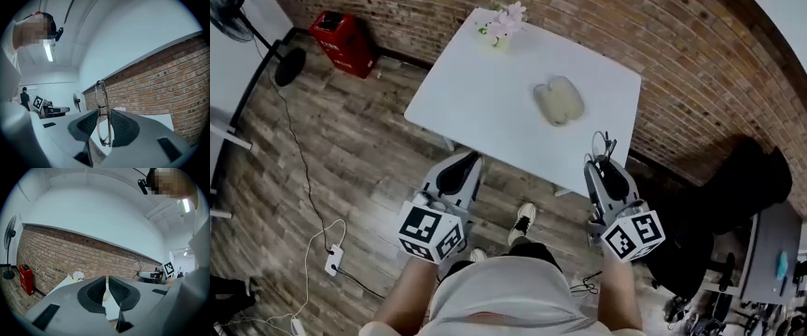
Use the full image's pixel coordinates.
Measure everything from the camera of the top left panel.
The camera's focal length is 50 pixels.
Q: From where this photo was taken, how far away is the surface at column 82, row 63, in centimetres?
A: 208.8 cm
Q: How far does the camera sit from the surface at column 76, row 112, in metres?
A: 2.258 m
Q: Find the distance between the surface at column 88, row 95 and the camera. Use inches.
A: 81.5 in
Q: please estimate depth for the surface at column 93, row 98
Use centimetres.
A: 161.0 cm
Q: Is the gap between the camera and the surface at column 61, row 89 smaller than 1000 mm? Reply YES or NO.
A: NO
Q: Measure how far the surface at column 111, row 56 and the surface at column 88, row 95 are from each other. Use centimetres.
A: 184.8 cm
